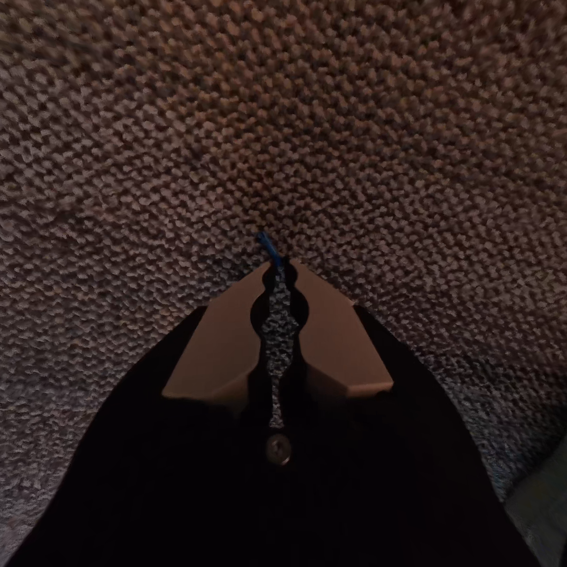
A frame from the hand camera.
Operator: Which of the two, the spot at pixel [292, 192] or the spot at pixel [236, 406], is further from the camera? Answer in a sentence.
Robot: The spot at pixel [292, 192] is deeper.
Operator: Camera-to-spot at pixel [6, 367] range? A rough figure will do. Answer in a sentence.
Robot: That's 7 in.
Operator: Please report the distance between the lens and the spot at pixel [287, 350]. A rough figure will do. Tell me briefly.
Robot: 7 in from the camera.
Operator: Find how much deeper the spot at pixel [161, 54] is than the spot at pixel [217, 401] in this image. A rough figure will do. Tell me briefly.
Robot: 2 in.
